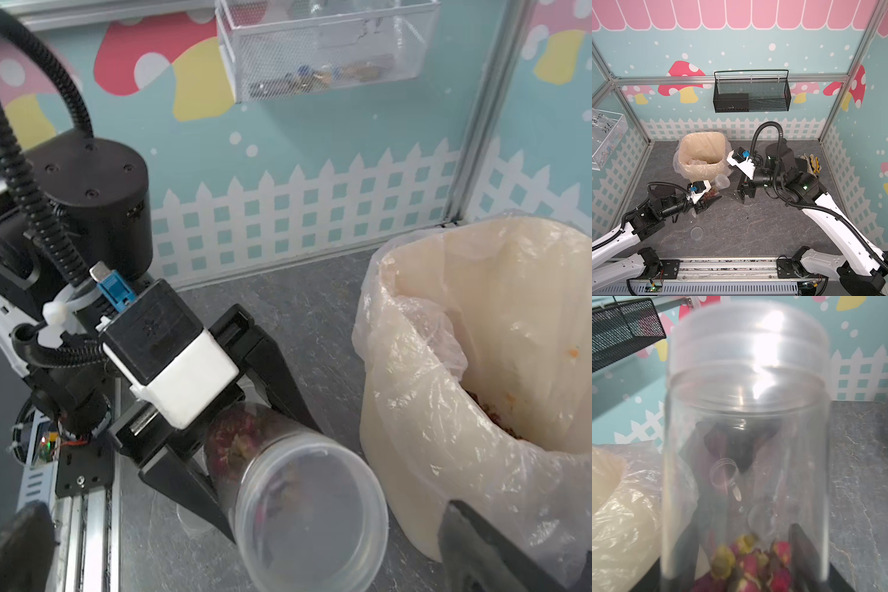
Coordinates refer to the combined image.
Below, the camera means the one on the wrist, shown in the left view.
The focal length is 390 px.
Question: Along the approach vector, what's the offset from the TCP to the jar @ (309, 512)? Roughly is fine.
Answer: Approximately 3 centimeters.

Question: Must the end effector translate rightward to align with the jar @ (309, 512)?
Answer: Yes.

